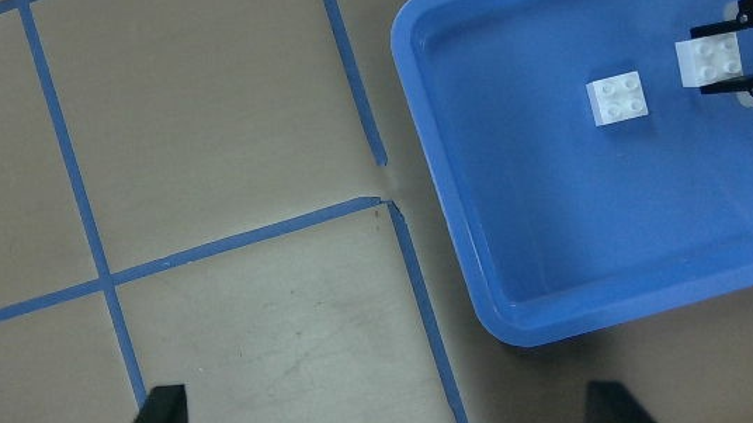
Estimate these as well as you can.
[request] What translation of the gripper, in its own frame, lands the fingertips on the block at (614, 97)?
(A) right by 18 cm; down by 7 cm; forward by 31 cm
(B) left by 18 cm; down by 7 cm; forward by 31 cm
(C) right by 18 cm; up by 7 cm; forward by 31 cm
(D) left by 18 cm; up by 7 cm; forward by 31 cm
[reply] C
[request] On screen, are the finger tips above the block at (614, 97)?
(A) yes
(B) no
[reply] B
